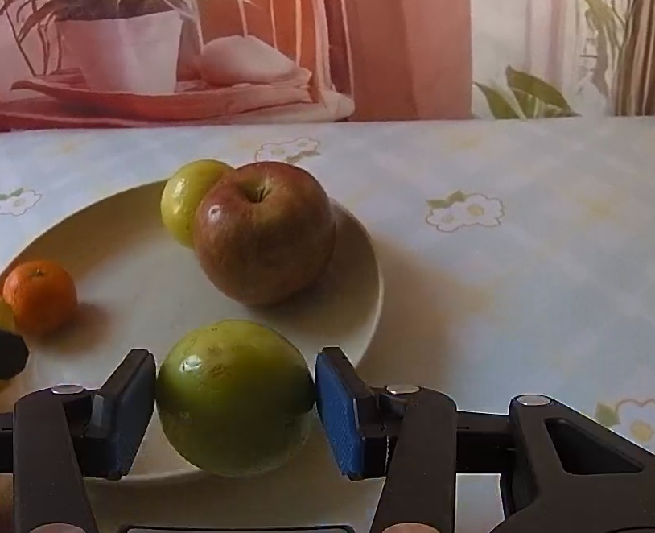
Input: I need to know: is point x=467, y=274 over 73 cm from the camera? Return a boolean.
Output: false
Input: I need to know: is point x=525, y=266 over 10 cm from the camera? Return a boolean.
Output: true
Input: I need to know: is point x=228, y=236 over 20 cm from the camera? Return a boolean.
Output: true
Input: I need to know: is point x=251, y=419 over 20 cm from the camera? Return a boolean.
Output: false
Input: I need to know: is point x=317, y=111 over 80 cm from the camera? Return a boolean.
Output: false
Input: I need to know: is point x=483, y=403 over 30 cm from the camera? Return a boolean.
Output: false
